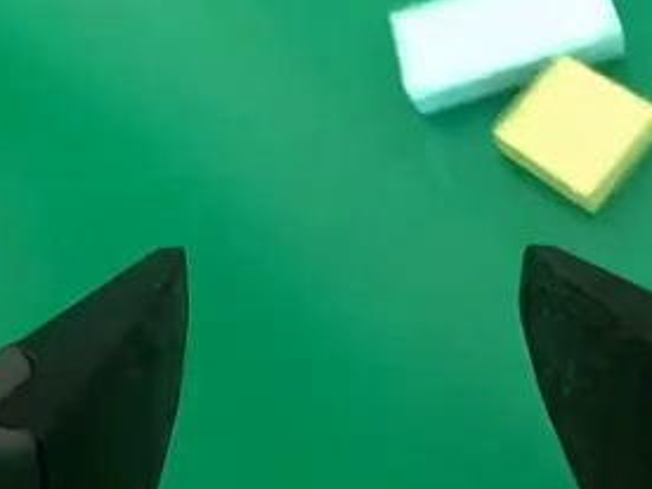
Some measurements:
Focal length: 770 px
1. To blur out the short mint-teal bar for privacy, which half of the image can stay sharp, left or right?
Left
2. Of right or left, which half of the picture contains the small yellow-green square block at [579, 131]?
Right
